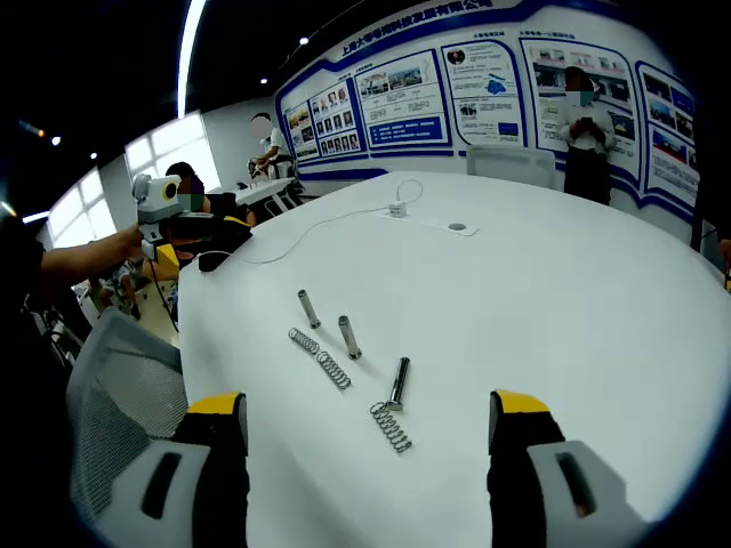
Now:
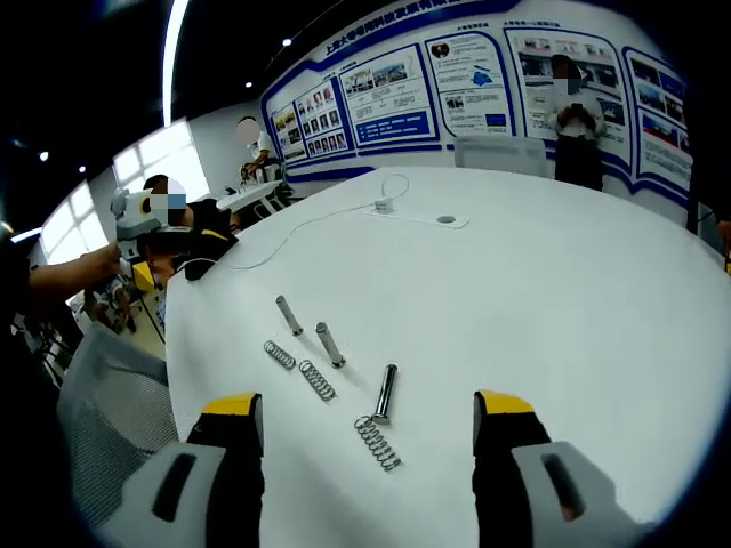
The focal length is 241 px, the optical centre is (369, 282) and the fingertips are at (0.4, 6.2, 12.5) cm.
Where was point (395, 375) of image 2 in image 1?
[408, 367]
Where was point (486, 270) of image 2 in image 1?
[493, 276]
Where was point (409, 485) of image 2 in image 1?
[420, 466]
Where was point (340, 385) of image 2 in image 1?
[356, 375]
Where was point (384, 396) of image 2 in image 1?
[398, 386]
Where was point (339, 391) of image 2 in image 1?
[355, 380]
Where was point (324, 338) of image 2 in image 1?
[345, 331]
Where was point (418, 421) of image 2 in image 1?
[430, 411]
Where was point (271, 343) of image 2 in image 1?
[296, 331]
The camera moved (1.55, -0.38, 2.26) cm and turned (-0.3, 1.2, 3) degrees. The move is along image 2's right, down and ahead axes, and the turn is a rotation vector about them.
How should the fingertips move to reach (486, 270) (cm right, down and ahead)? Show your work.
In image 1: (493, 276)
Lens distortion: small
With the camera's turn undone = (493, 276) rotated by (0.3, -1.2, -3) degrees = (486, 269)
Parallax in y = 269 - 270 = -1 px, too small to triangulate
Estimated depth: about 32.3 cm
Right of the camera: about 17.0 cm
Down from the camera: about -1.8 cm
Offset = (right, down, depth) - fingertips = (17.0, -1.8, 32.3) - (0.4, 6.2, 12.5) = (16.6, -8.0, 19.8) cm
Would the fingertips close on that exact spot? no
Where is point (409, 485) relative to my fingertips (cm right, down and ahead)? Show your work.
In image 1: (420, 466)
Lens distortion: too large to triangulate
Estimated depth: about 13.1 cm
Right of the camera: about 3.0 cm
Down from the camera: about 15.3 cm
Offset = (right, down, depth) - fingertips = (3.0, 15.3, 13.1) - (0.4, 6.2, 12.5) = (2.6, 9.1, 0.6) cm
Would the fingertips close on that exact spot? no
